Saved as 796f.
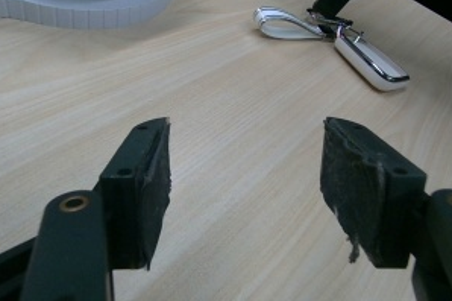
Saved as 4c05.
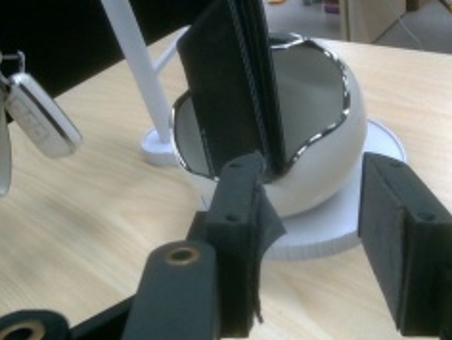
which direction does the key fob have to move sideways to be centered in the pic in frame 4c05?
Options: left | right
right
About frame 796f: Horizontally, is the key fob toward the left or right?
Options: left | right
right
